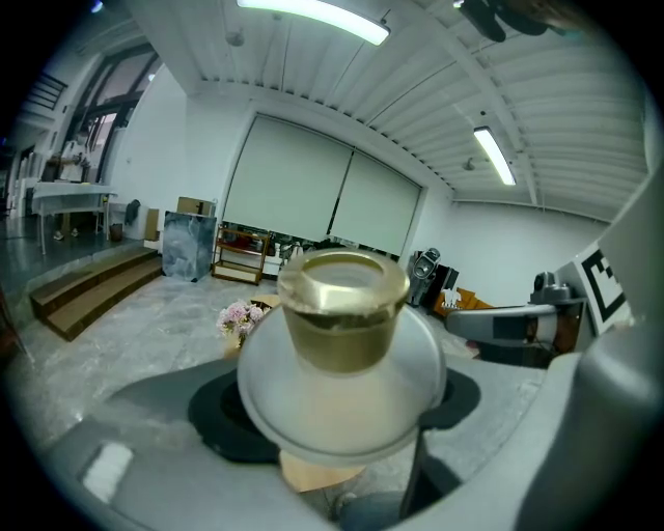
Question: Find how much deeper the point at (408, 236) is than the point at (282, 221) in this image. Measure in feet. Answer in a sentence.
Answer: How much farther the point at (408, 236) is than the point at (282, 221) from the camera: 2.4 ft.

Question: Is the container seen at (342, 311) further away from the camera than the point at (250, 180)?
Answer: no

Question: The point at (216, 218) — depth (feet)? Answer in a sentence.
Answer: Measured from the camera, the point at (216, 218) is 5.7 ft away.

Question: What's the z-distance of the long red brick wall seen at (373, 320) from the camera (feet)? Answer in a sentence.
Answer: There isn't a long red brick wall in this view.

